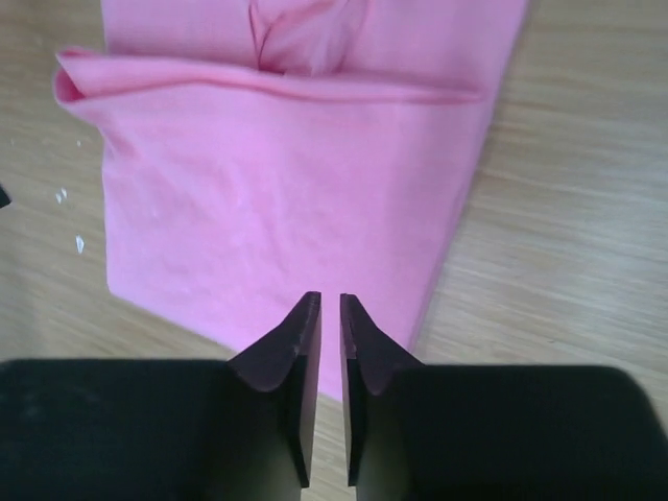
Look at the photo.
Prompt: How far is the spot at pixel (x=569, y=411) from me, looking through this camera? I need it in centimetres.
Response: Estimated at 3.2 centimetres.

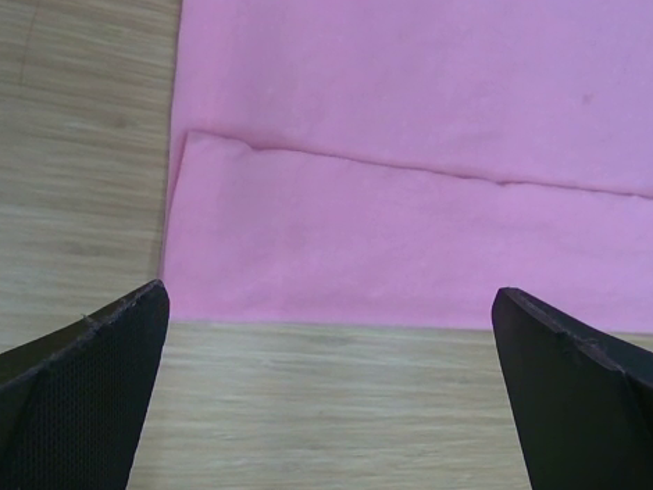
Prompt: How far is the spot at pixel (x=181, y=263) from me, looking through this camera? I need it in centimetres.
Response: Estimated at 30.0 centimetres.

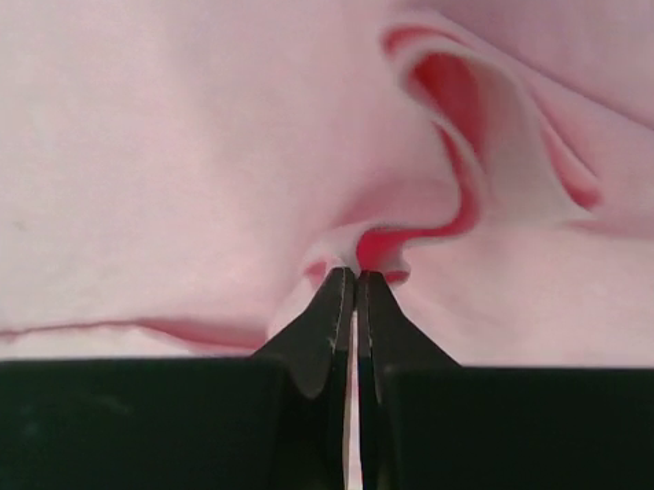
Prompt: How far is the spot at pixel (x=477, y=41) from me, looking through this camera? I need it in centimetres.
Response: Estimated at 13.9 centimetres.

